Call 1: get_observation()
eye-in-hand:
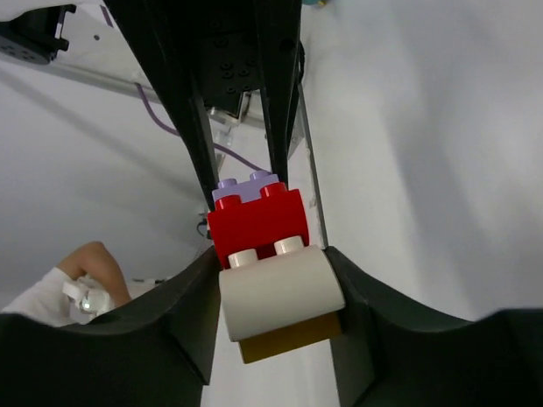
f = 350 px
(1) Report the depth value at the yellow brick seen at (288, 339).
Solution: 97 millimetres
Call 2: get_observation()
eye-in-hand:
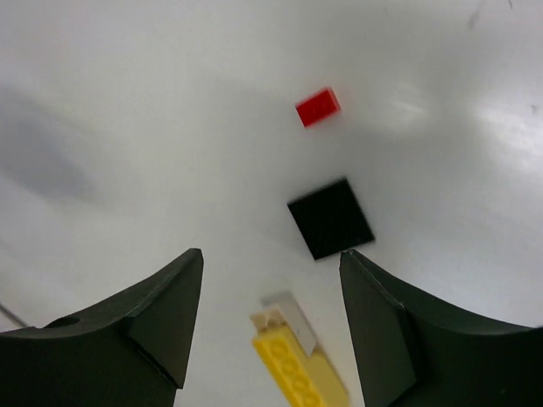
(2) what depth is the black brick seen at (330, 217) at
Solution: 240 millimetres
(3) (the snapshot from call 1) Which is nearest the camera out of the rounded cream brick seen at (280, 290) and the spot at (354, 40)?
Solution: the rounded cream brick seen at (280, 290)
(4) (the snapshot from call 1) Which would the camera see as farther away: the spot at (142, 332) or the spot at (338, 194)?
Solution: the spot at (338, 194)
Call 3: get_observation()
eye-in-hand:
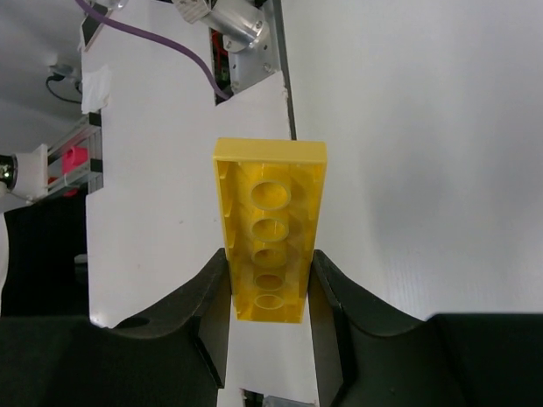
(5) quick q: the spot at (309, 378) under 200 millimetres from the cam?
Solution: nope
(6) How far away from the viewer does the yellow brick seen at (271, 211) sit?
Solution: 110 millimetres
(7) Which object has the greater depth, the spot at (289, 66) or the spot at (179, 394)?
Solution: the spot at (289, 66)
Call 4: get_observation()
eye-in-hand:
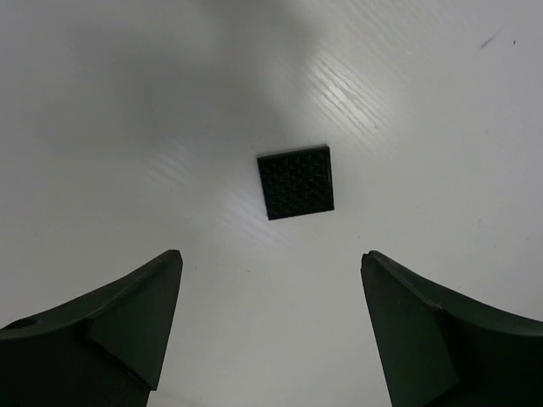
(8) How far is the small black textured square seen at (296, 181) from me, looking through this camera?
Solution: 233 millimetres
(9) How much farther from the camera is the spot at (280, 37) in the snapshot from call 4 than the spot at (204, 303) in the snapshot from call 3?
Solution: 105 millimetres
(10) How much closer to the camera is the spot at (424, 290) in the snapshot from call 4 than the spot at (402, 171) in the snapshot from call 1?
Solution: 221 millimetres
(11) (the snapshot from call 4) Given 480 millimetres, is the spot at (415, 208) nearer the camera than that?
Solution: yep
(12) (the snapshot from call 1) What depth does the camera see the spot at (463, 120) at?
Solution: 263 millimetres
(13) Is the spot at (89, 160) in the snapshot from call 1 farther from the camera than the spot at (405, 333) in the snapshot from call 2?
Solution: yep
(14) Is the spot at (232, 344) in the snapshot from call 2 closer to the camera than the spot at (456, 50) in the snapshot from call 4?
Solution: nope
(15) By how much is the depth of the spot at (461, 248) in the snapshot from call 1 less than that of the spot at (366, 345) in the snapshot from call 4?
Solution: 86 millimetres
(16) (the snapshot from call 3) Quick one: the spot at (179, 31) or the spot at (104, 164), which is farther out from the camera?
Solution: the spot at (104, 164)
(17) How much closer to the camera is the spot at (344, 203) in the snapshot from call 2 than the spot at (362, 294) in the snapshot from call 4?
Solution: 61 millimetres
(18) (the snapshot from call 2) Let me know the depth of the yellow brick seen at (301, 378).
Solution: 253 millimetres
